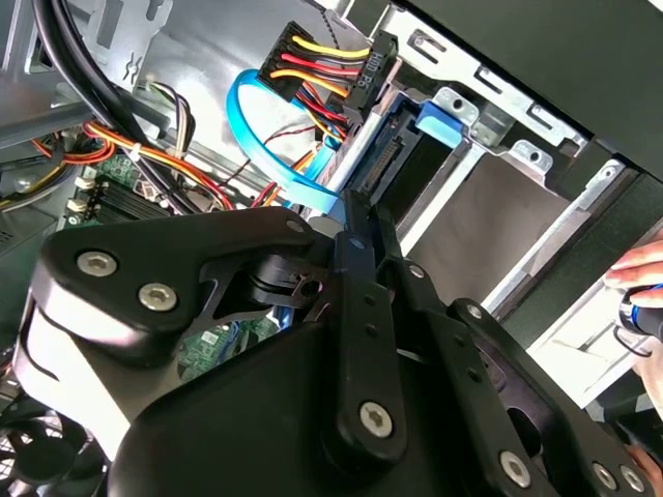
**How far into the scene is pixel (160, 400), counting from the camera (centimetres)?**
6 centimeters

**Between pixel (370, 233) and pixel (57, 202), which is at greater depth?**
Pixel (57, 202)

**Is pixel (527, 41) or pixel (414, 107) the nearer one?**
Pixel (527, 41)

